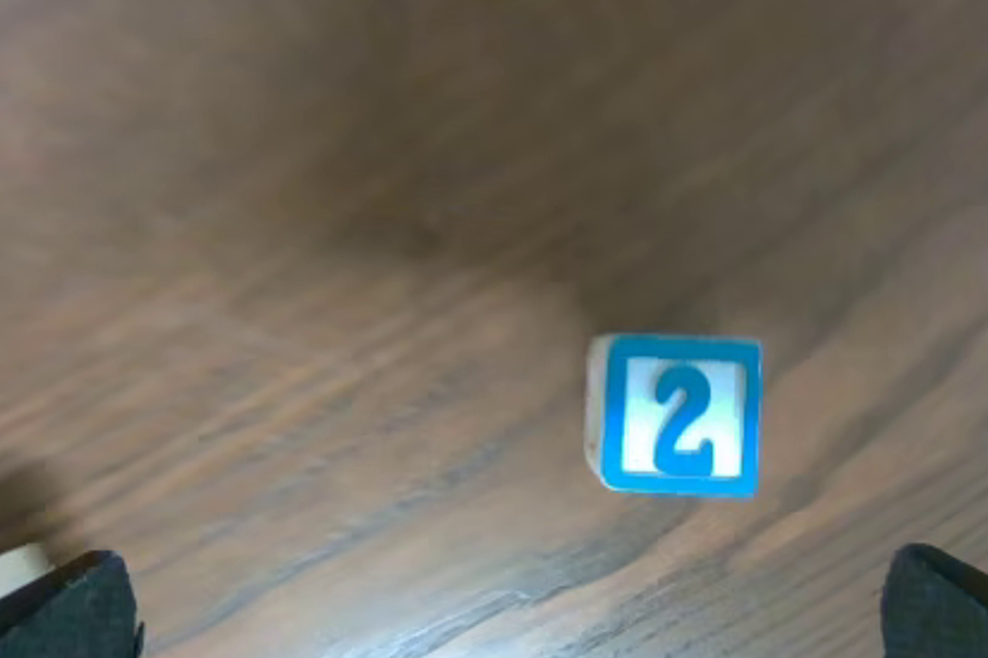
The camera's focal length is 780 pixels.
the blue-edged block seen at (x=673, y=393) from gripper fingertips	7 cm
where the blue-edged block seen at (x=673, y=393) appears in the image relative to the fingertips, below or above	above
